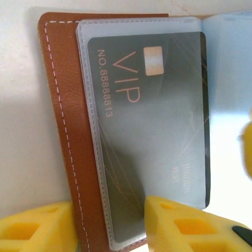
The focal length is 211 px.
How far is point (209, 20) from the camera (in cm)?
9.2
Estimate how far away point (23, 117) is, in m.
0.077
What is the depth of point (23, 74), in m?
0.075
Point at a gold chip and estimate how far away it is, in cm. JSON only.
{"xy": [153, 60], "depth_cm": 8.4}
